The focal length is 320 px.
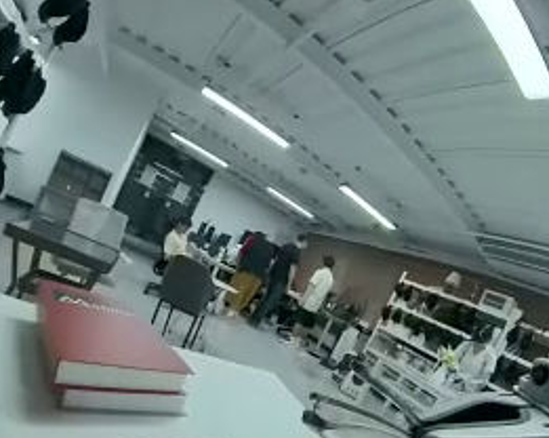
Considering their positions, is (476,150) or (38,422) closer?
(38,422)

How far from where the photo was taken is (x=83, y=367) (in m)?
0.28

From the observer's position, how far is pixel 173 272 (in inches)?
92.67

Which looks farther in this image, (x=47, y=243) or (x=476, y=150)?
(x=476, y=150)

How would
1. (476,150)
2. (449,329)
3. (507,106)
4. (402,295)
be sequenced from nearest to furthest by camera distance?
(507,106) → (476,150) → (449,329) → (402,295)

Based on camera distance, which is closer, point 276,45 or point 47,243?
point 47,243

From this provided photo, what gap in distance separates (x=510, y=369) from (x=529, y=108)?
8.950 feet

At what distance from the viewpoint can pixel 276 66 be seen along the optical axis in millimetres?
3391

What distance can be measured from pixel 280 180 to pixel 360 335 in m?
2.77

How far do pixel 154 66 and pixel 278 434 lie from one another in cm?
460.8

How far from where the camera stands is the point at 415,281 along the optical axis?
173.35 inches

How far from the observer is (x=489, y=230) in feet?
12.56

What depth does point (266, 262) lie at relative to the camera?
433.1 cm

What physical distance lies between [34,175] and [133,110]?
1722 mm

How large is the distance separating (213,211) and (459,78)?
12.630 ft

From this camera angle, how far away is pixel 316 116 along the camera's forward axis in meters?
3.92

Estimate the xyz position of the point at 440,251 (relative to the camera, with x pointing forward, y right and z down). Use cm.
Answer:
(443.5, 247.7, 37.9)

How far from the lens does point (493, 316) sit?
3316mm

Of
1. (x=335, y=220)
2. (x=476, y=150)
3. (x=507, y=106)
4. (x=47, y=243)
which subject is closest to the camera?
(x=47, y=243)

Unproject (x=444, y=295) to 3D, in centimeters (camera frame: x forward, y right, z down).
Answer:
(392.6, 234.4, 94.5)

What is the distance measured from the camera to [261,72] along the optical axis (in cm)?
355.1

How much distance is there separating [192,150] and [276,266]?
250.7 cm

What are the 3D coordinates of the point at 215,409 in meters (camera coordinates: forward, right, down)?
(0.432, -0.100, 0.290)
